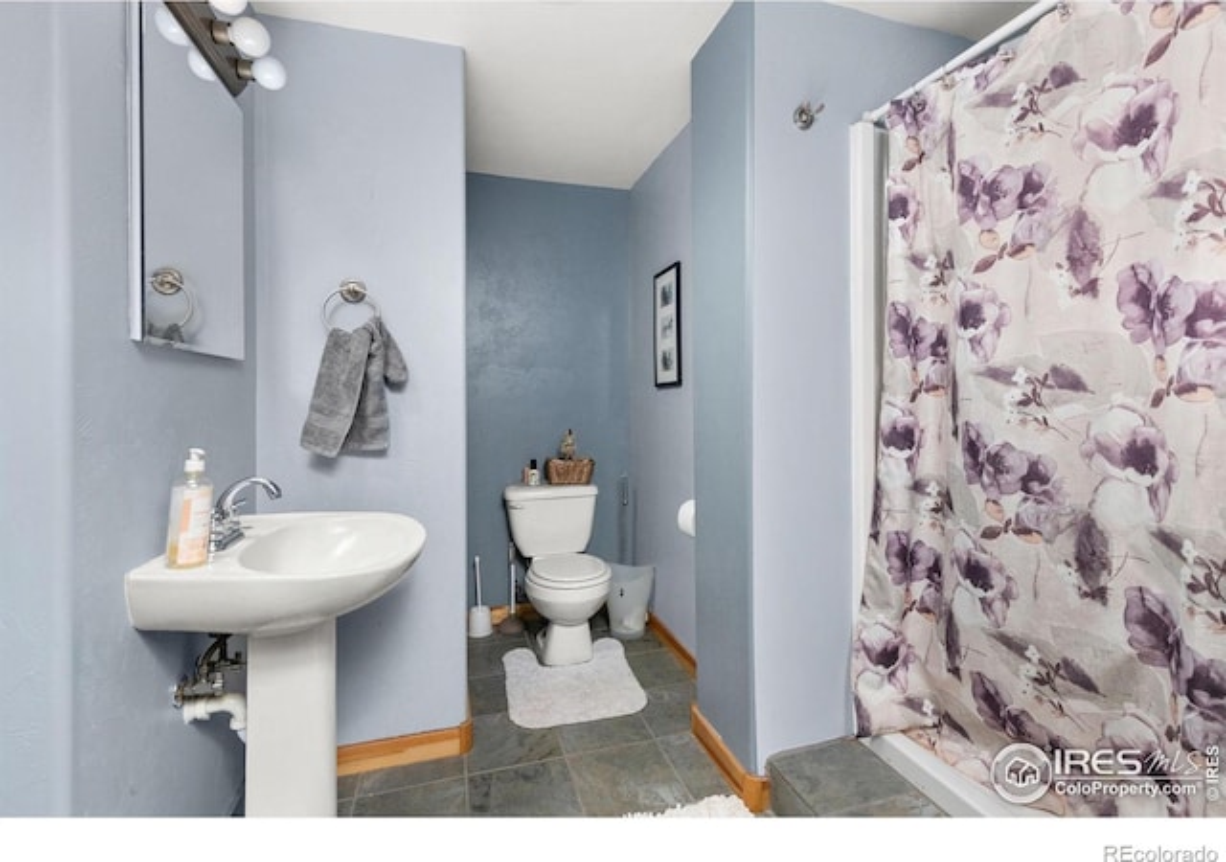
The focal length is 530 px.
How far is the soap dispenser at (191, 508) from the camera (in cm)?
105.5
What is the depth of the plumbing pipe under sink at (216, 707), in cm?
120.1
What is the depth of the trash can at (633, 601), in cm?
261.9
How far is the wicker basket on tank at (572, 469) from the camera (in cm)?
274.4
